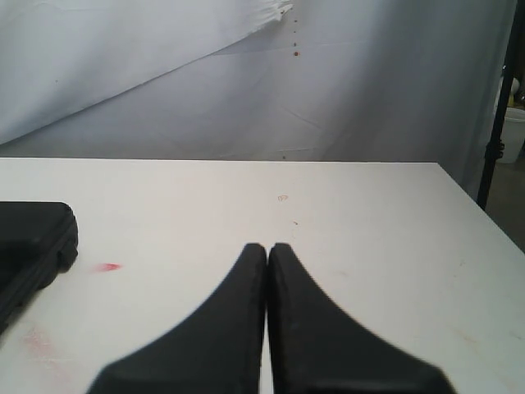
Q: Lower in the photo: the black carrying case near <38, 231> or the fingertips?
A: the fingertips
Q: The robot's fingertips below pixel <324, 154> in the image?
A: yes
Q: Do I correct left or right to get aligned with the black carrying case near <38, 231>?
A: left
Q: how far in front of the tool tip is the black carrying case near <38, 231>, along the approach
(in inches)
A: 10.4 inches
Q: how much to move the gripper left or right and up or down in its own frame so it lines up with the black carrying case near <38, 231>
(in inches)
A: left 8.6 inches, then down 4.5 inches
